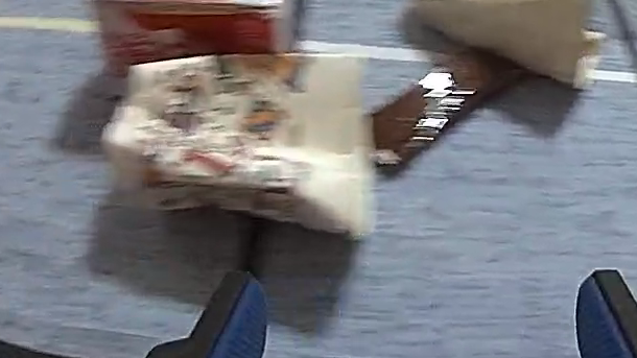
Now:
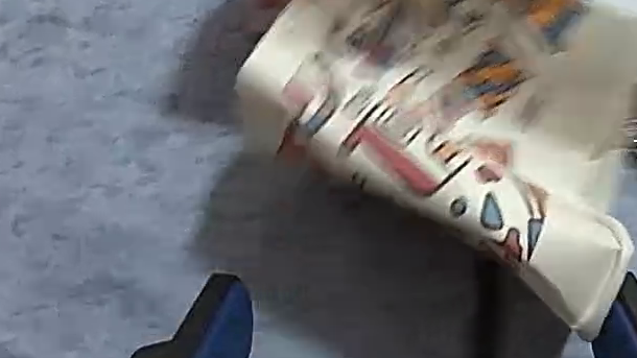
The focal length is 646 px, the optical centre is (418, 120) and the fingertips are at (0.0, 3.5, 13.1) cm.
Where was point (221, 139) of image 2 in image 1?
[93, 163]
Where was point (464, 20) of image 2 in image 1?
[237, 88]
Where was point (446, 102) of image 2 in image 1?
[238, 141]
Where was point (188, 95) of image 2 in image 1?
[70, 137]
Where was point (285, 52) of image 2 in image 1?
[129, 124]
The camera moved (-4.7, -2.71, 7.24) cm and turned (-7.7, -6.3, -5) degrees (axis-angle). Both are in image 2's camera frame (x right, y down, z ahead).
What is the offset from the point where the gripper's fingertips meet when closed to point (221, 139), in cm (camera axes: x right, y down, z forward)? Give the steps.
In image 1: (93, 163)
Lens distortion: noticeable, but triangulation still works here
With the camera's turn undone = (93, 163) rotated by (7.7, 6.3, 5) degrees = (178, 52)
Shift in y = 52 - 139 = -87 px
Pixels from centre = 52 - 120 = -68 px
Depth = (focal length * move down - pixels from centre * move ahead) / shift = (646 * (-2.71) - (-68) * 7.24) / (-87) = (-1750.66 - (-492.32)) / (-87) = -1258.34 / (-87) = 14.5 cm
Right of the camera ~ -4.6 cm
Down from the camera ~ 0.4 cm
From the fingertips = (right, down, depth) - fingertips = (-4.6, 0.4, 14.5) - (0.0, 3.5, 13.1) = (-4.6, -3.1, 1.4) cm
Between the fingers? no
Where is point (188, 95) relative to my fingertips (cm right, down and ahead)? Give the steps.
In image 1: (70, 137)
Lens distortion: noticeable, but triangulation still works here
With the camera's turn undone = (70, 137) rotated by (7.7, 6.3, 5) degrees = (158, 25)
Shift in y = 25 - 95 = -70 px
Pixels from centre = 25 - 120 = -95 px
Depth = (focal length * move down - pixels from centre * move ahead) / shift = (646 * (-2.71) - (-95) * 7.24) / (-70) = (-1750.66 - (-687.8)) / (-70) = -1062.86 / (-70) = 15.2 cm
Right of the camera ~ -5.6 cm
Down from the camera ~ -0.6 cm
From the fingertips = (right, down, depth) - fingertips = (-5.6, -0.6, 15.2) - (0.0, 3.5, 13.1) = (-5.6, -4.1, 2.1) cm
Between the fingers? no
